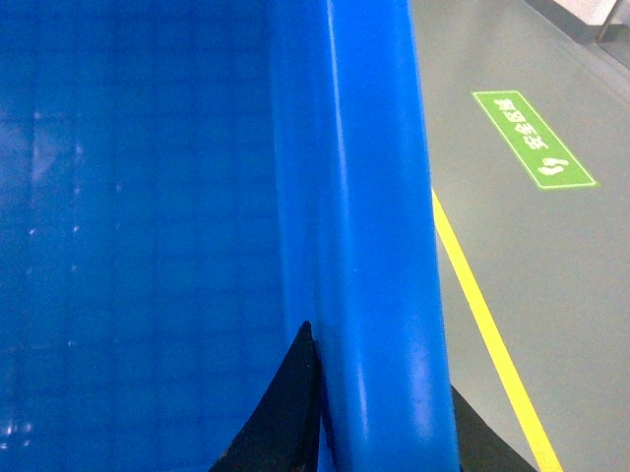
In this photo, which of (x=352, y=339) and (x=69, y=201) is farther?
(x=69, y=201)

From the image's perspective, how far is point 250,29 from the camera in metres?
0.239

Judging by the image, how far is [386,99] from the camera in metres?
0.068

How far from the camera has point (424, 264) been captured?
0.210ft

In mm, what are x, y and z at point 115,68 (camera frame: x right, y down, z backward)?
(-119, -102, -227)

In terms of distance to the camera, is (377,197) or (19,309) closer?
(377,197)

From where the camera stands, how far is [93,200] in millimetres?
213

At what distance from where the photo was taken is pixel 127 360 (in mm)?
200

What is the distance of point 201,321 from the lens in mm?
209

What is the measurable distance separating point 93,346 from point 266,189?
0.403 feet

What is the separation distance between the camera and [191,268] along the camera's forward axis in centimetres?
21.4

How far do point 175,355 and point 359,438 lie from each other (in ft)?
0.550

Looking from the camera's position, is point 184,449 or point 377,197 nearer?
point 377,197

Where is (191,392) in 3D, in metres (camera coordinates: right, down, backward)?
(-0.068, 0.078, -0.204)

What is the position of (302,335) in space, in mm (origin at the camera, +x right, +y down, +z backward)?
(-4, 21, -90)

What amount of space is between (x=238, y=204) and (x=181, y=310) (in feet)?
0.217

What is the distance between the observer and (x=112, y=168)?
21.6 cm

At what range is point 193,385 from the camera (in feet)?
0.672

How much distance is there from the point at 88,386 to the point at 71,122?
144mm

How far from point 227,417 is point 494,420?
1.057 metres

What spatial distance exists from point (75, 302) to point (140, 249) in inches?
1.68
